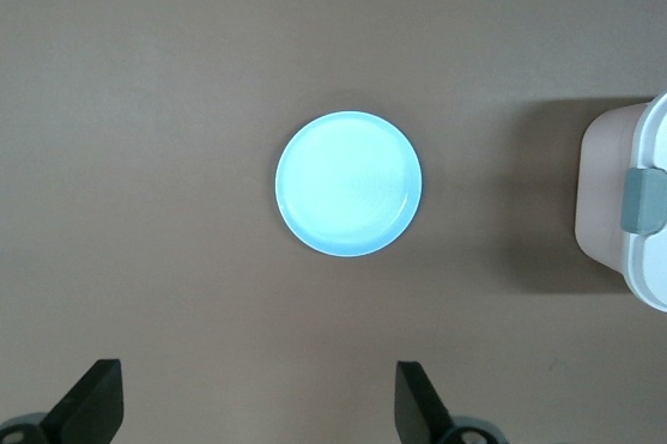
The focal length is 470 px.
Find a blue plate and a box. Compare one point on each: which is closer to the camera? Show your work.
Blue plate: pixel (350, 184), depth ~ 60.7 cm
Box: pixel (631, 201), depth ~ 45.8 cm
Depths: 45.8 < 60.7
Closer: box
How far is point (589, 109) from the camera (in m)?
0.589
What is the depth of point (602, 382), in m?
0.646
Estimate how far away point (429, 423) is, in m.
0.115
